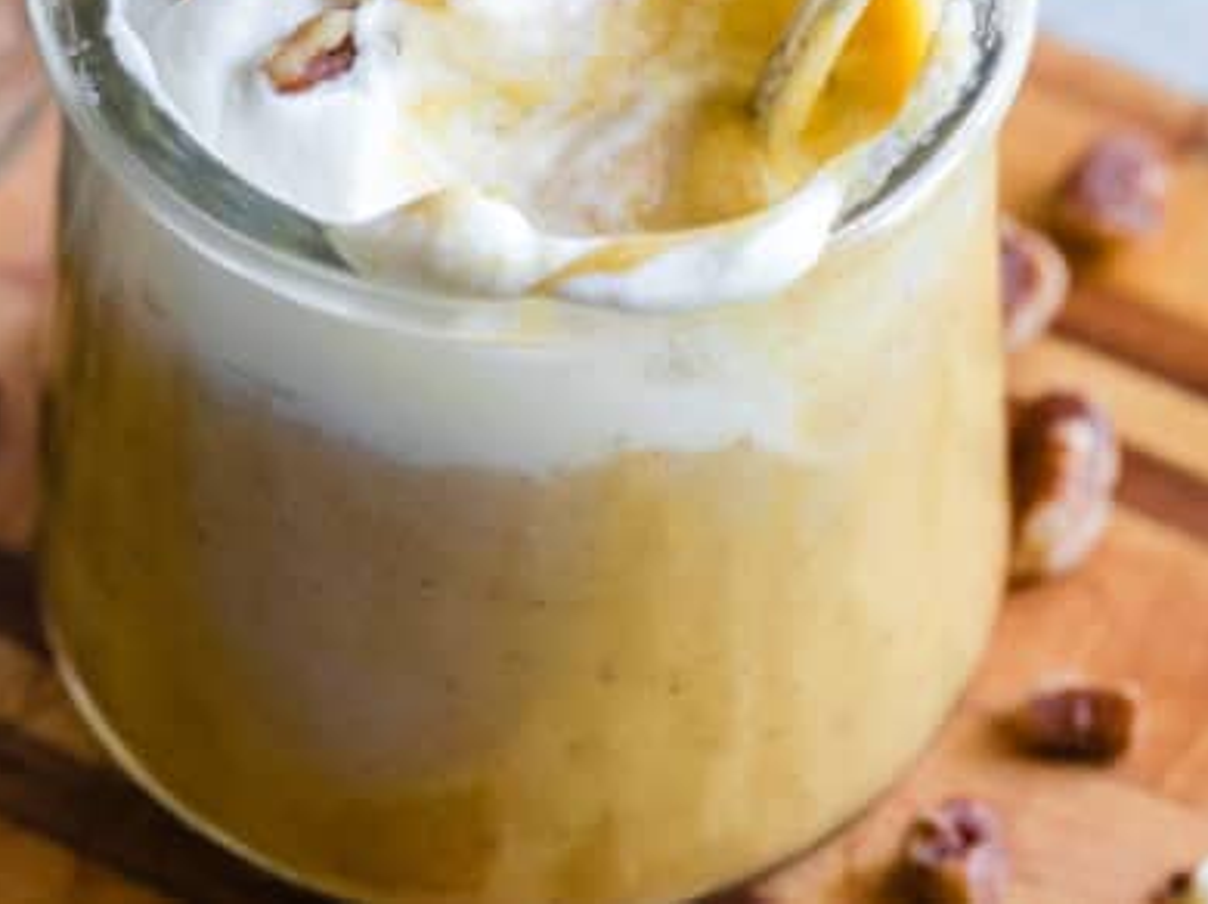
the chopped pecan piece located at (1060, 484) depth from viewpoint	37.9 cm
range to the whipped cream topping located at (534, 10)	32.9 cm
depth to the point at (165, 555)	34.0 cm
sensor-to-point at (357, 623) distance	33.1 cm
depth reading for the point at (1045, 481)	38.0 cm
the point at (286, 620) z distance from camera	33.4 cm
